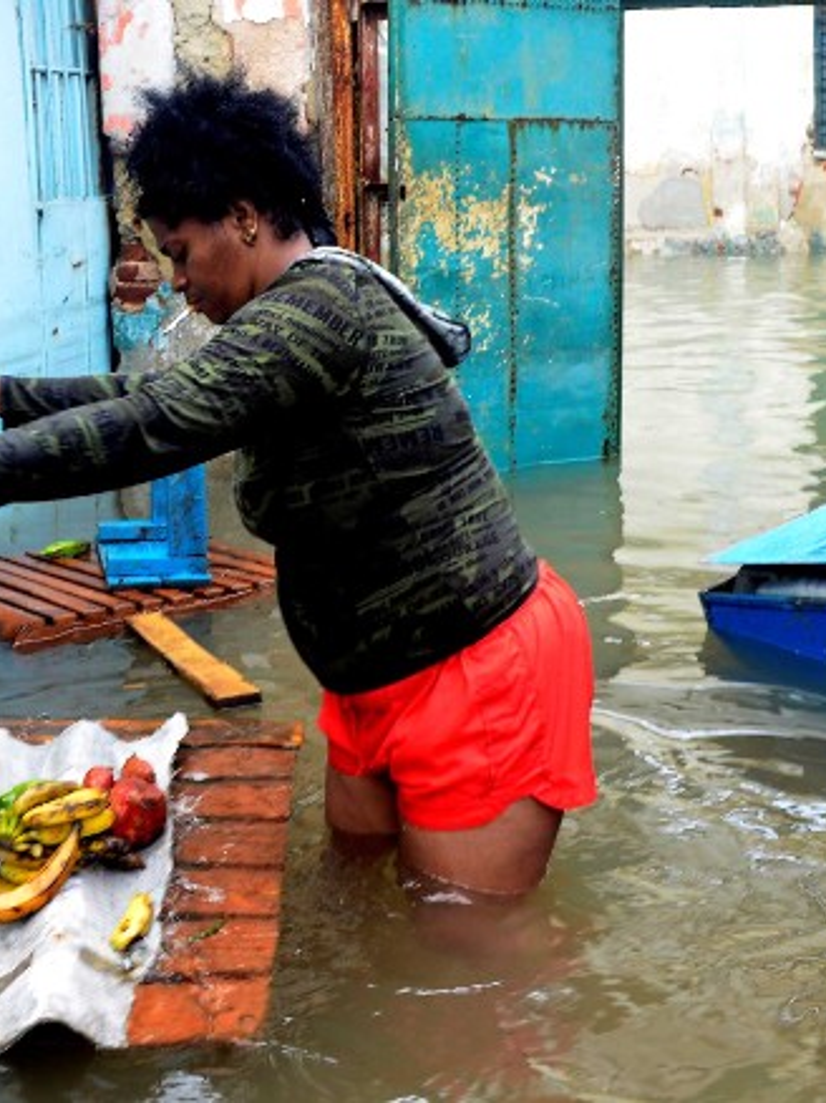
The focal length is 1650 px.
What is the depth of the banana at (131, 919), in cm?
321.2
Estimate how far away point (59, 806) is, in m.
3.430
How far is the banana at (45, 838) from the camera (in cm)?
339.2
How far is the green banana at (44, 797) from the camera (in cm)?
349.0
